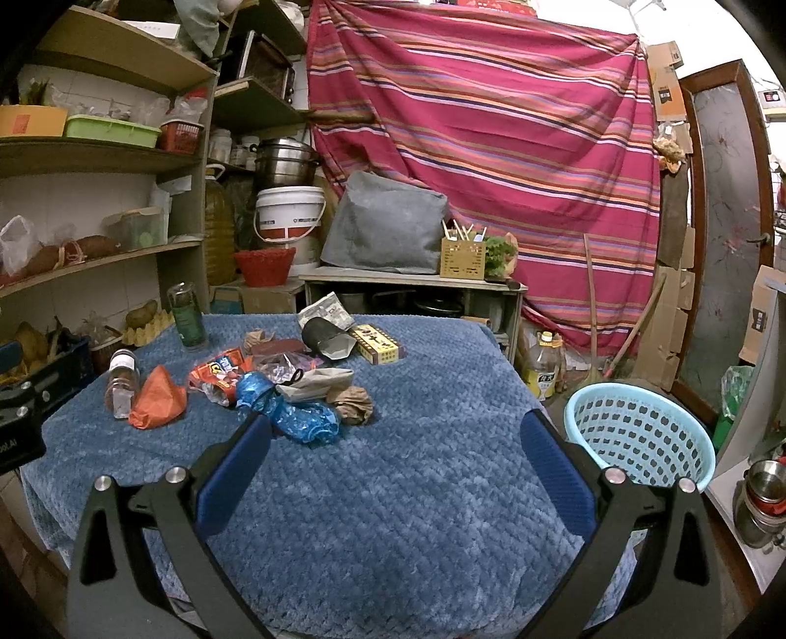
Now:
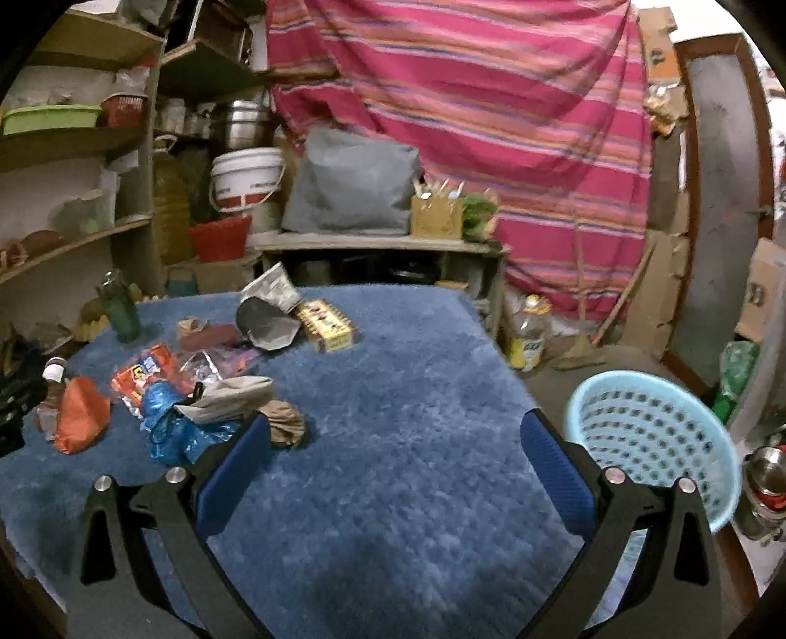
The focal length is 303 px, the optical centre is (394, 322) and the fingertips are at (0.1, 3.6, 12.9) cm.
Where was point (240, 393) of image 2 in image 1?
[330, 379]
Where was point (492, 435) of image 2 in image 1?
[509, 418]
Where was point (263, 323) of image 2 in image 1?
[329, 337]
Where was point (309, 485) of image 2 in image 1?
[377, 447]
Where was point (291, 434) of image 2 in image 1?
[363, 412]
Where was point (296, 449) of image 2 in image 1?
[365, 425]
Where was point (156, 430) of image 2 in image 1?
[256, 405]
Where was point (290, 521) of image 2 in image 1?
[365, 468]
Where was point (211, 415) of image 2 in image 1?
[304, 395]
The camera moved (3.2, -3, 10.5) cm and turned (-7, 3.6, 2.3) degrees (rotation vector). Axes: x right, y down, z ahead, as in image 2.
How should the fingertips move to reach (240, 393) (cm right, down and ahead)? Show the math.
Match in image 1: (330, 379)
Lens distortion: too large to triangulate
Estimated depth ≈ 20.4 cm
Right of the camera ≈ -11.6 cm
Down from the camera ≈ 5.4 cm
From the fingertips = (right, down, depth) - fingertips = (-11.6, 5.4, 20.4) - (0.1, 3.6, 12.9) = (-11.7, 1.8, 7.5) cm
Would closing now pinch that exact spot? no
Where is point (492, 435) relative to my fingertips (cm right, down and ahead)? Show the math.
Match in image 1: (509, 418)
Lens distortion: small
Without the rotation = (509, 418) rotated by (7, -3.6, -2.3) degrees = (488, 373)
Parallax in y = 373 - 435 = -62 px
Pixels from centre = 373 - 322 = 51 px
Depth = (focal length · move down - pixels from centre · move ahead) / parallax = (303 · (-3) - 51 · 10.5) / (-62) = (-909 - 535.5) / (-62) = -1444.5 / (-62) = 23.3 cm
Right of the camera ≈ 8.3 cm
Down from the camera ≈ 9.5 cm
From the fingertips = (right, down, depth) - fingertips = (8.3, 9.5, 23.3) - (0.1, 3.6, 12.9) = (8.2, 5.9, 10.4) cm
Would closing now pinch that exact spot? no
